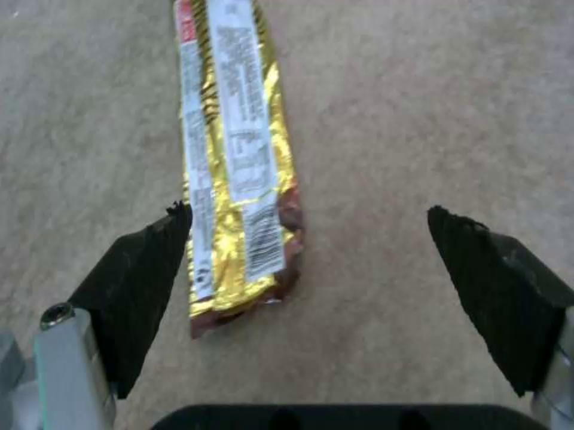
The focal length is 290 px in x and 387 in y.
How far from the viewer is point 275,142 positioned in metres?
0.187

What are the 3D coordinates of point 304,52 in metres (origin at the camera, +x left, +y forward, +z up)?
(-0.011, 0.208, 0.089)

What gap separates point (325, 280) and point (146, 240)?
10.7cm

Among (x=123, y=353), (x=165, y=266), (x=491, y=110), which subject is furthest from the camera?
(x=491, y=110)

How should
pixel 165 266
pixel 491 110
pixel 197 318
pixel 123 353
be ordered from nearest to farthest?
pixel 123 353
pixel 165 266
pixel 197 318
pixel 491 110

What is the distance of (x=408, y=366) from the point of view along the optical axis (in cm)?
15.8

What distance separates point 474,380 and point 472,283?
87mm

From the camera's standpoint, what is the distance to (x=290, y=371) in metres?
0.159

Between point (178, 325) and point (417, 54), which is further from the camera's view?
point (417, 54)

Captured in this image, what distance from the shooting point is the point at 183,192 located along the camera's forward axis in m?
0.183

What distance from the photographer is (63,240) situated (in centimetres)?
17.8

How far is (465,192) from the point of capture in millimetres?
182

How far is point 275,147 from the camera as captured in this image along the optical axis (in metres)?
0.186

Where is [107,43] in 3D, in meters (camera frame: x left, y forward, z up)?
(0.134, 0.213, 0.096)

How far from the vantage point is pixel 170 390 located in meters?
0.158

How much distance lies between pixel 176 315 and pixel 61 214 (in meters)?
0.092

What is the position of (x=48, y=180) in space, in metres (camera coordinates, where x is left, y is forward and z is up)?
(0.157, 0.188, 0.018)

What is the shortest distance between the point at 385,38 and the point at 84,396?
22.7 centimetres

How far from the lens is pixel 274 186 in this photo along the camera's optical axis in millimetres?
180

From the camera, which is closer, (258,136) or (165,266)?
(165,266)

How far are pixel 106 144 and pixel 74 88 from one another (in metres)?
0.046

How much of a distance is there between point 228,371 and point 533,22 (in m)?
0.277

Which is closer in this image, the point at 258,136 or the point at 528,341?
the point at 528,341
